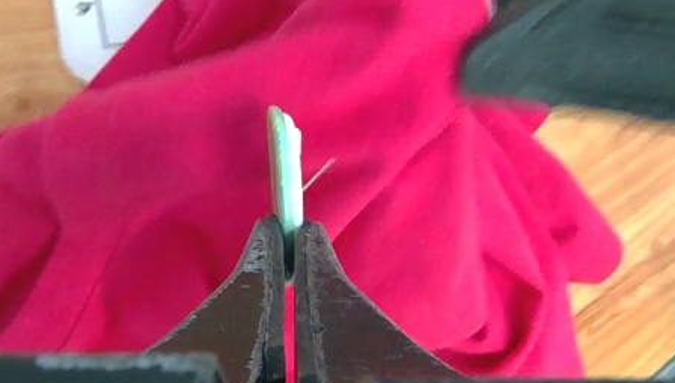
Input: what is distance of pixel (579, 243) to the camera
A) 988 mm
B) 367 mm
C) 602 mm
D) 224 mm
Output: B
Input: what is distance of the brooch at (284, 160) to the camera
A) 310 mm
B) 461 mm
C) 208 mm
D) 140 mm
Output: D
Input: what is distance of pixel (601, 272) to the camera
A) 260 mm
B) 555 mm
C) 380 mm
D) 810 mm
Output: C
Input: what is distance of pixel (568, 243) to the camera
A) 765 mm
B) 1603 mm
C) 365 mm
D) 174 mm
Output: C
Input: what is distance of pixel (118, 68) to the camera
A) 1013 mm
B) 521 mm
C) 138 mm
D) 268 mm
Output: D
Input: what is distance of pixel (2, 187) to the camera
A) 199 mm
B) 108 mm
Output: A
